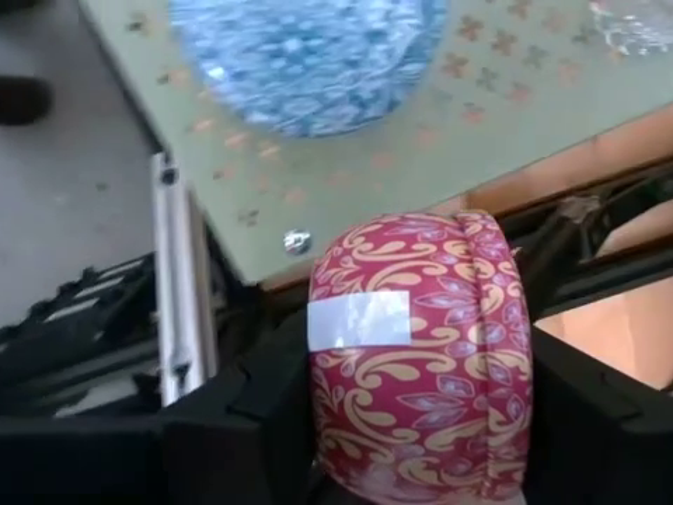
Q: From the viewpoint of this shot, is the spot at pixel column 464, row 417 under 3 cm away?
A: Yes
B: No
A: B
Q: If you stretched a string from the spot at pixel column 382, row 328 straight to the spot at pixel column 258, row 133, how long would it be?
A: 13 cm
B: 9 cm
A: B
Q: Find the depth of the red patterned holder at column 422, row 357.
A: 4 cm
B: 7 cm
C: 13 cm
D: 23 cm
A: B
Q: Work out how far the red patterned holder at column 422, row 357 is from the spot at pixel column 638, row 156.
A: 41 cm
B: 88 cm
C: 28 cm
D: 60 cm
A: C
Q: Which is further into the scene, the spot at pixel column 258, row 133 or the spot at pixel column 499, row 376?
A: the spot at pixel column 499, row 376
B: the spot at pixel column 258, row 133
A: B
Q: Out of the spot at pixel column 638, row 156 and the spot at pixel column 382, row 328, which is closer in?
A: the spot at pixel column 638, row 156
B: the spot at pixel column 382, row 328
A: B
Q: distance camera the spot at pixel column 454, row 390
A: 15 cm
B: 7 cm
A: B
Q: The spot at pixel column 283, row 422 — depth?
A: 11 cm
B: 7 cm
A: B
